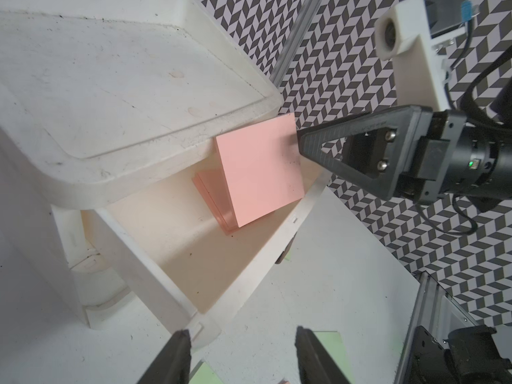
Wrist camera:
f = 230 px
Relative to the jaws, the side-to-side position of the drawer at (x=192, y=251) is 4.0 cm to the left.
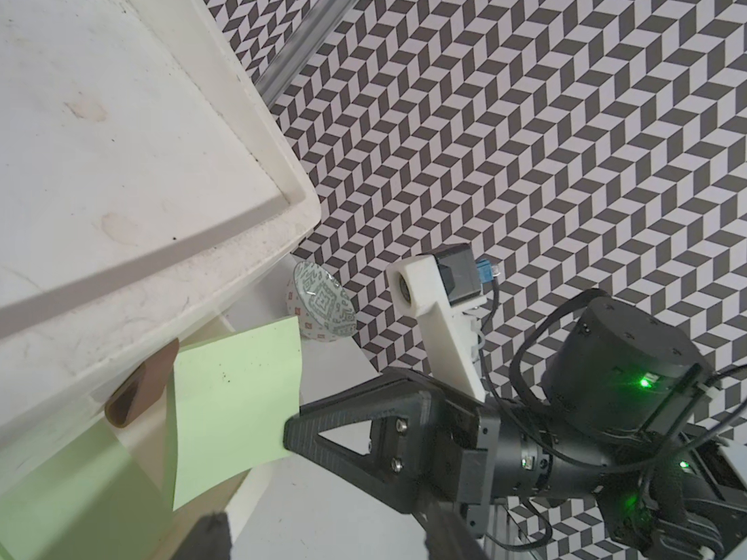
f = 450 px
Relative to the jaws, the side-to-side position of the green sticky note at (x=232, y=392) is 3.7 cm to the left.
